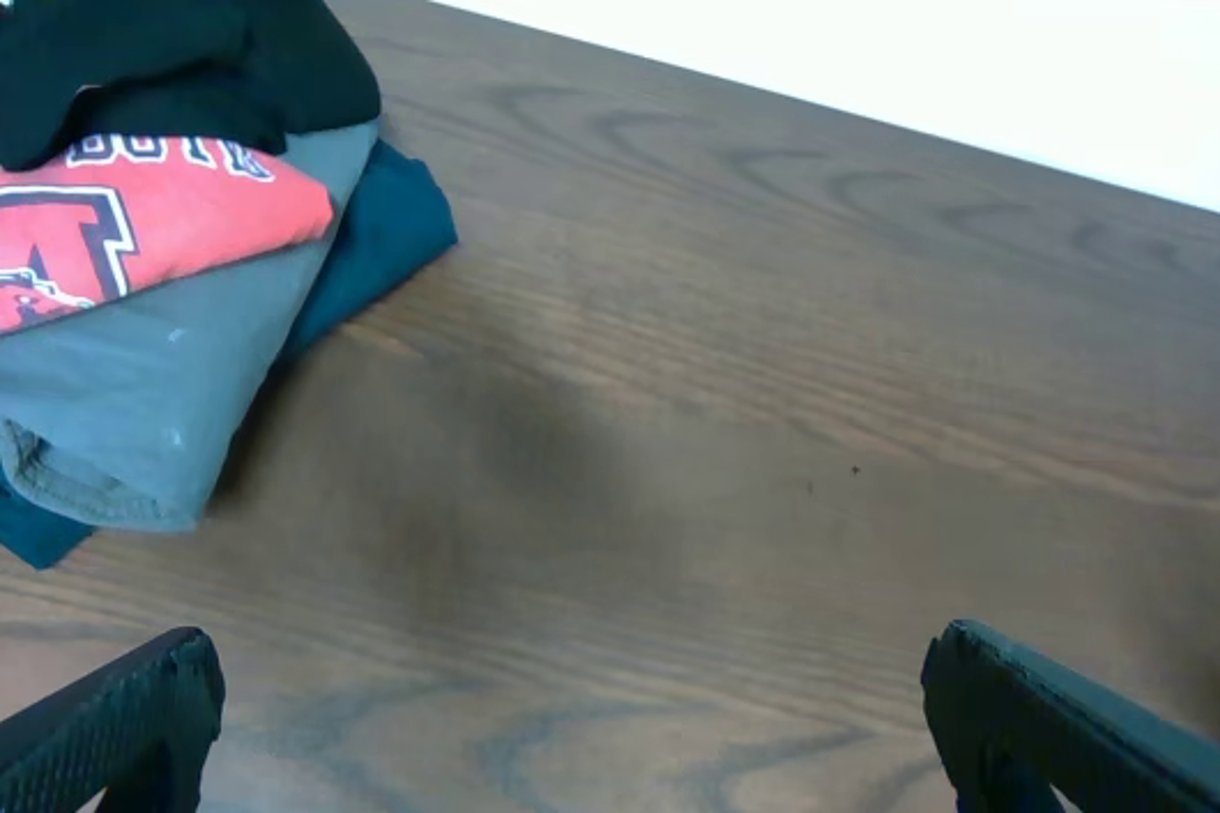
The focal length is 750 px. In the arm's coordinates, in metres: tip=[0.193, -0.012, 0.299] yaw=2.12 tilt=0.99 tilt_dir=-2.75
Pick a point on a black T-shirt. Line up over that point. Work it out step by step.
Black T-shirt: pixel (136, 51)
Spot straight below the gripper: (420, 778)
Error right in the image ≈ -0.154 m
Error up in the image ≈ 0.257 m
Image right, in the arm's axes = (cos(yaw), sin(yaw)) = (cos(2.12), sin(2.12)) = (-0.522, 0.853)
Image up, in the arm's axes = (-sin(yaw), cos(yaw)) = (-0.853, -0.522)
Move = error right × image right + error up × image up = -0.154 × (-0.522, 0.853) + 0.257 × (-0.853, -0.522) = (-0.139, -0.266) m
New position = tip + move = (0.193, -0.012) + (-0.139, -0.266) = (0.054, -0.278) m
Length of the move = √((-0.139)² + (-0.266)²) = 0.300 m
Lined up already (within 0.02 m)? 0.300 ≥ 0.02, so no
